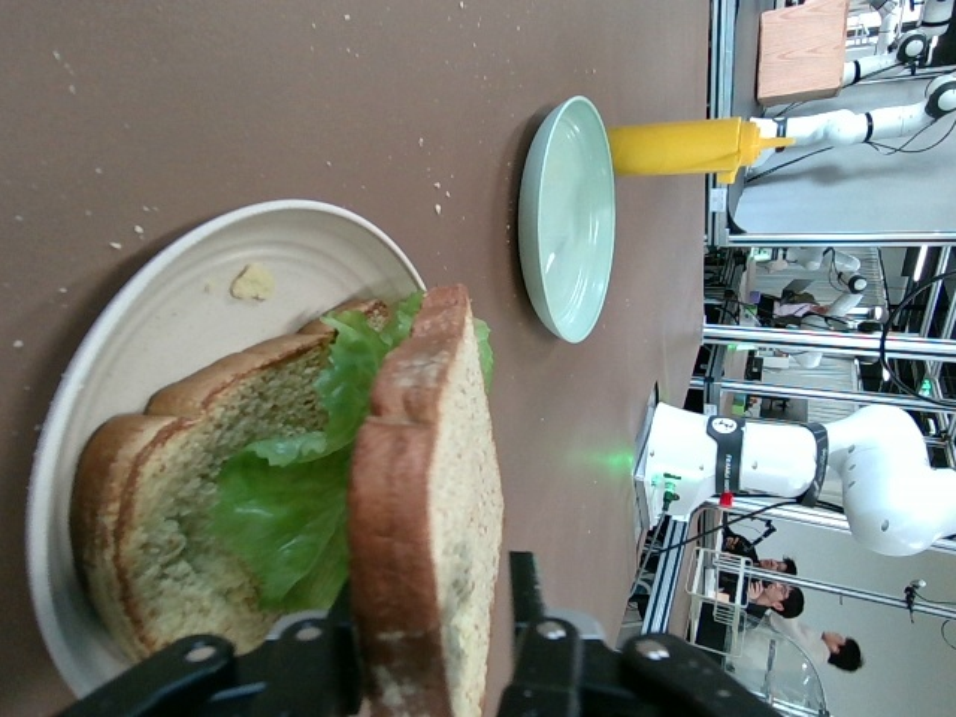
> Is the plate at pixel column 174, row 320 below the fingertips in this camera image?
No.
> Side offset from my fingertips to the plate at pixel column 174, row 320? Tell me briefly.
From here, 91 mm to the left.
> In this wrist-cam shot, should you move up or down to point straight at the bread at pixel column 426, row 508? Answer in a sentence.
That's a move up.
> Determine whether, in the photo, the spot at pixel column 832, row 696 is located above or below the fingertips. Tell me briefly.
In the photo, the spot at pixel column 832, row 696 is below the fingertips.
